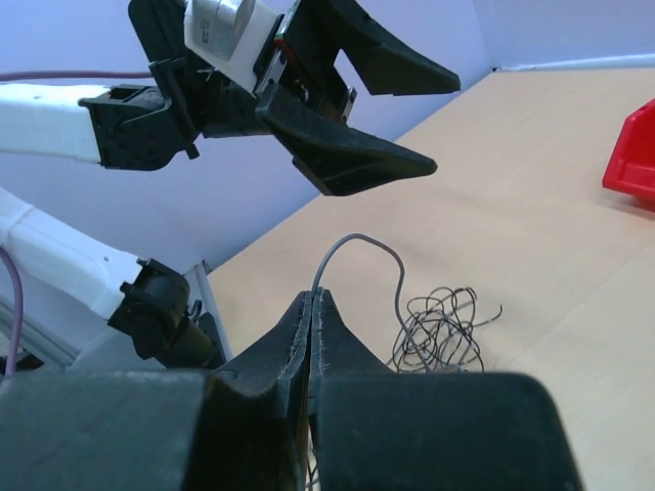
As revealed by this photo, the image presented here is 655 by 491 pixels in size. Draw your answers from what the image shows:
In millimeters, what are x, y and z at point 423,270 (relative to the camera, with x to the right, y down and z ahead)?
(108, 26, 467)

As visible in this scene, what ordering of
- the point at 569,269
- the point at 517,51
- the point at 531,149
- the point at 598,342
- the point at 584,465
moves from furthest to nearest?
the point at 517,51
the point at 531,149
the point at 569,269
the point at 598,342
the point at 584,465

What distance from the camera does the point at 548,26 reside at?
704 millimetres

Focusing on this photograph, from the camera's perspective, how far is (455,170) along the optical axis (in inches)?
23.39

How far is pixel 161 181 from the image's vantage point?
0.697 metres

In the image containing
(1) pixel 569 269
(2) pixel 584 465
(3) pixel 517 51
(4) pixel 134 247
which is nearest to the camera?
(2) pixel 584 465

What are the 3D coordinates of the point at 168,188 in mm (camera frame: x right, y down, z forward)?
(-283, -105, 707)

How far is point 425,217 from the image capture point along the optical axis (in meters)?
0.544

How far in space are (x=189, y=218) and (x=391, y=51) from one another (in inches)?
21.82

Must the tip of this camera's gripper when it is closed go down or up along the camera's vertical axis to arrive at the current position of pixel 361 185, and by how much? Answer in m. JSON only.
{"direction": "up", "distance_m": 0.065}

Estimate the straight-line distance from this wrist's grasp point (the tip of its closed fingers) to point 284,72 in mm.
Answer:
186

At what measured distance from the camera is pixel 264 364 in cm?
8.1

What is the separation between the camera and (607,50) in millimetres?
644

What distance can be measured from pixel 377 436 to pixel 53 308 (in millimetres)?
828

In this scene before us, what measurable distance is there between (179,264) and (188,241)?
0.048 metres

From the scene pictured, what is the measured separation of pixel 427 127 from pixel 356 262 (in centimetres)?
35.8

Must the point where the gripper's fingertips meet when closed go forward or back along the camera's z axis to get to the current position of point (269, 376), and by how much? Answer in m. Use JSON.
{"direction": "back", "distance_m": 0.078}

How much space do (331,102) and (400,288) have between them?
23.3 centimetres

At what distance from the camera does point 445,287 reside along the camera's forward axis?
0.429 m

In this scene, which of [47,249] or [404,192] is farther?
[404,192]

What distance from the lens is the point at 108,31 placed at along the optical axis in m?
0.588

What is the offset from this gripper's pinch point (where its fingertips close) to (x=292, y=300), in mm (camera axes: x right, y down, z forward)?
(-45, 51, 400)

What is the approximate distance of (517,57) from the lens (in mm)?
802

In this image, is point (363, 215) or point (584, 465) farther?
point (363, 215)

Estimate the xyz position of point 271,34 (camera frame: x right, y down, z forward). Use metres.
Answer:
(-0.037, -0.137, 0.256)

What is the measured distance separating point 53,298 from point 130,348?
6.43 inches
